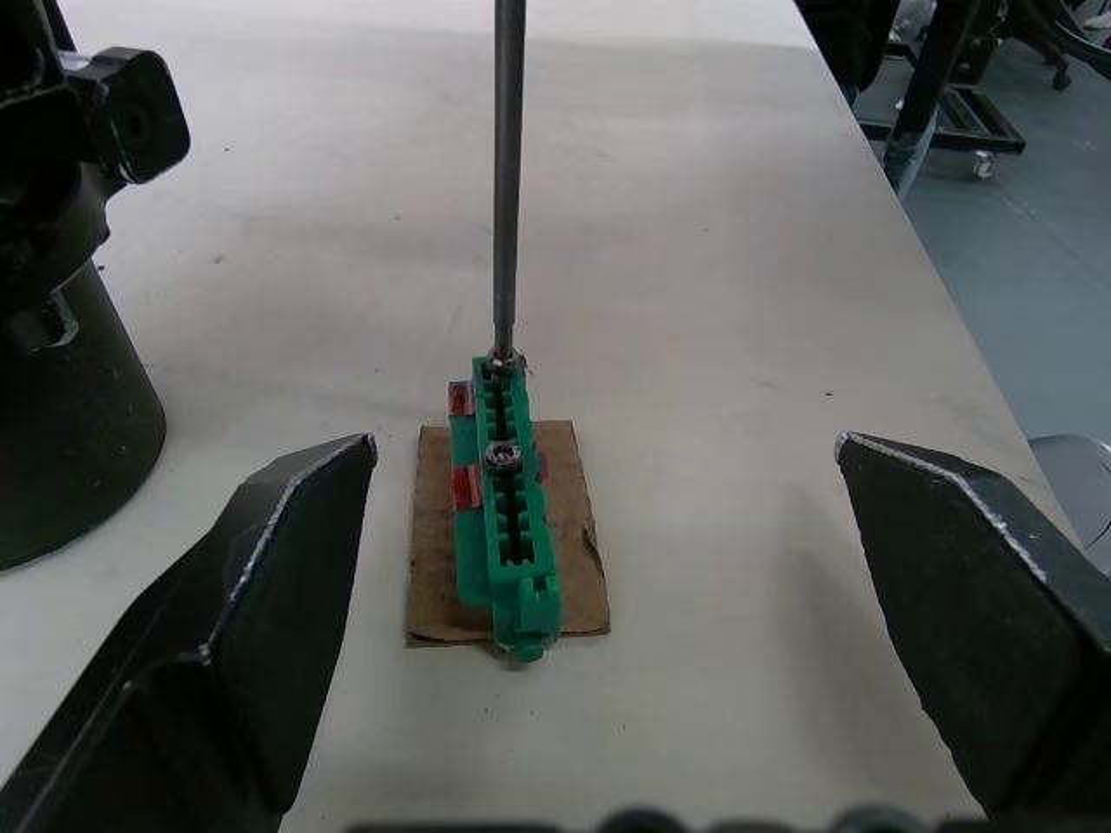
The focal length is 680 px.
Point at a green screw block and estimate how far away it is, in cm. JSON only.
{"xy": [507, 577], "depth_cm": 8.2}
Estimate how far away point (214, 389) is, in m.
0.123
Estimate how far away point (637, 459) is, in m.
0.114
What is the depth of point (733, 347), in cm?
13.5
